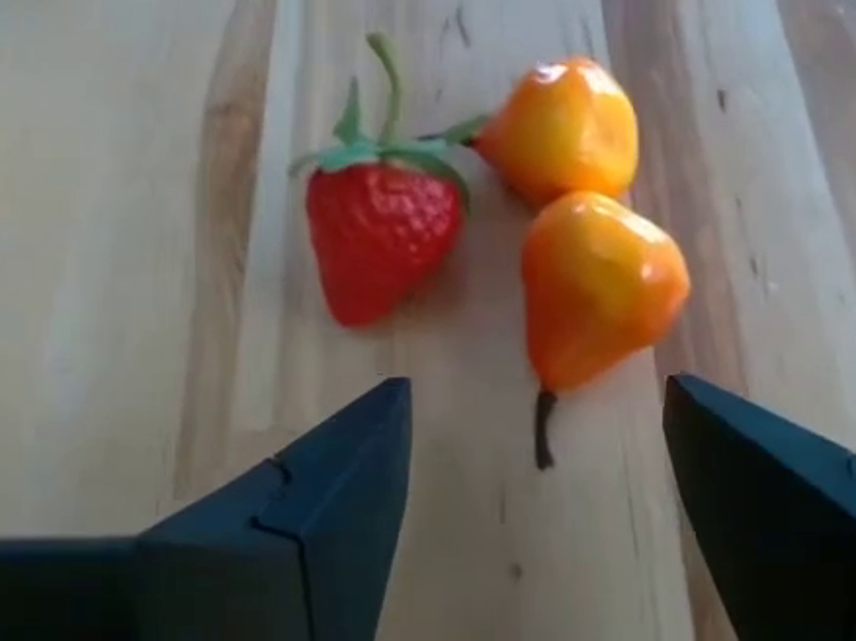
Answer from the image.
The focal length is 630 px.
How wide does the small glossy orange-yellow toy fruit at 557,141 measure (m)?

0.03

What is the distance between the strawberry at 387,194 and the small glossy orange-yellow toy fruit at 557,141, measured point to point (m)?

0.03

